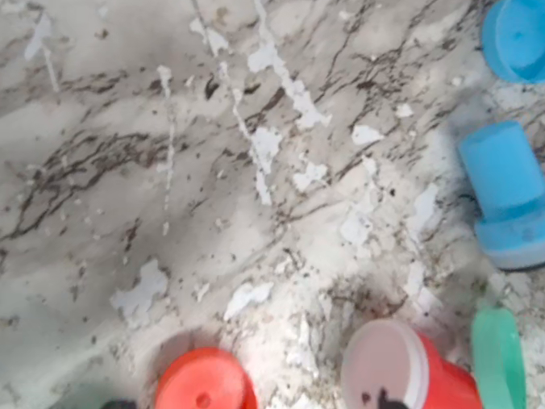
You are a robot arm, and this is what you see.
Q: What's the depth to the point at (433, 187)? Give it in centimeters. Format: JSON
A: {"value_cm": 16.5}
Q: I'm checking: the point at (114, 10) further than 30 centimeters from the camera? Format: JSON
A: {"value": false}
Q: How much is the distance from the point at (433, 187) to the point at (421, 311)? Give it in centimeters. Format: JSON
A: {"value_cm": 3.5}
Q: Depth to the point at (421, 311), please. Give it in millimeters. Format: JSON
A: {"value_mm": 170}
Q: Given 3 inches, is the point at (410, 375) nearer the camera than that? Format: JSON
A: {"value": false}
